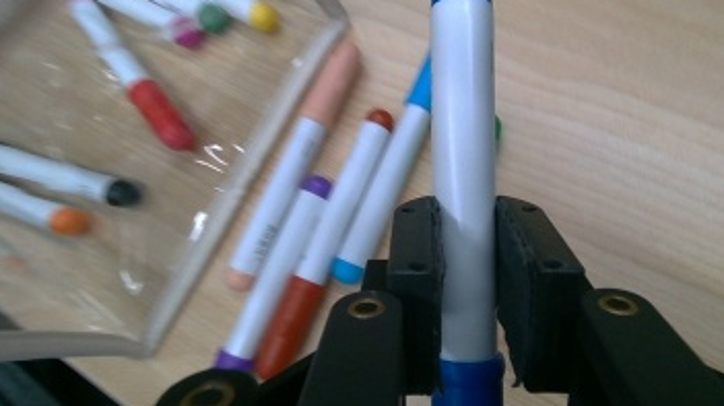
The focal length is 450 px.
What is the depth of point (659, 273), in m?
0.20
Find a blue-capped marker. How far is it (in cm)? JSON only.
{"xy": [368, 227], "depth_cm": 20.5}
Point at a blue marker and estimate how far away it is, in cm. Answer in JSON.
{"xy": [467, 402], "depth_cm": 9.7}
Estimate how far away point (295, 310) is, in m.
0.20
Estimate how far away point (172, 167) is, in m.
0.24
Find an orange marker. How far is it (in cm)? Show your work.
Pixel: (324, 99)
Edges: (231, 287), (353, 43)
Size in the image = sqrt((353 - 231)^2 + (287 - 43)^2) = 273 px
True size: about 13.4 cm
Distance = focal length * true size / size in the image = 450 * 13.4 / 273 = 22.1 cm
